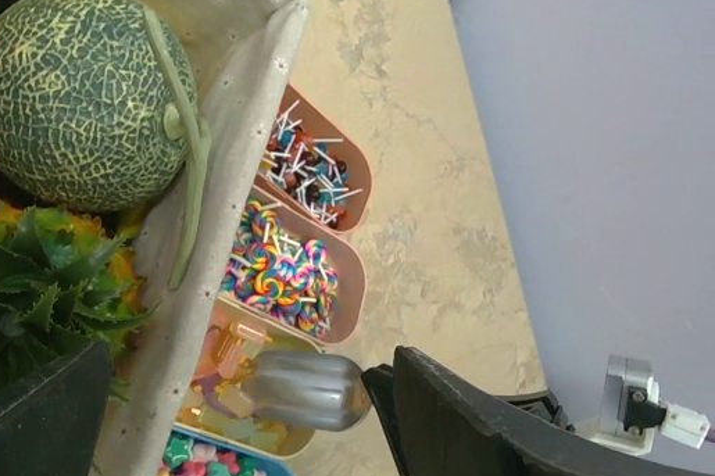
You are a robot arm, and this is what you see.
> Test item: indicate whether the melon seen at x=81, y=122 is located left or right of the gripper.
left
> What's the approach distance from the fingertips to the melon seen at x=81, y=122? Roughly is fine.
Estimated 14 centimetres.
